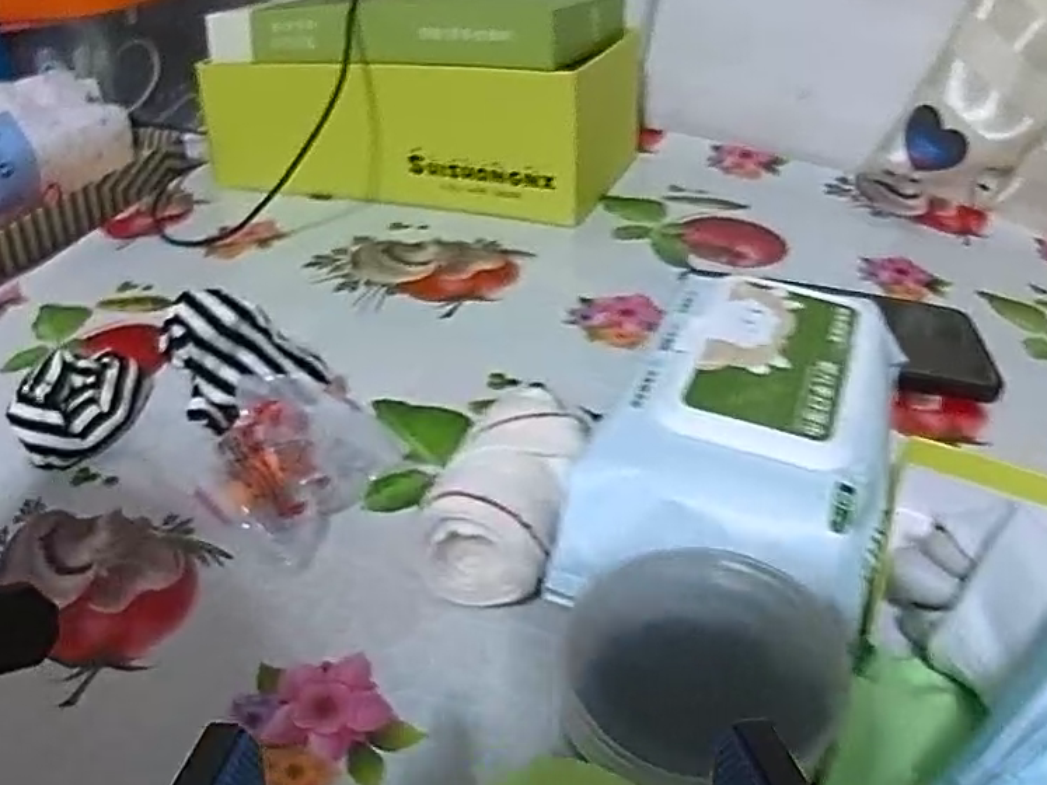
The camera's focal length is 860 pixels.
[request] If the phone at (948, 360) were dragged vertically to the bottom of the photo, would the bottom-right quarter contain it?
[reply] yes
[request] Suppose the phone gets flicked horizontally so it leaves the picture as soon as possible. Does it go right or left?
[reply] right
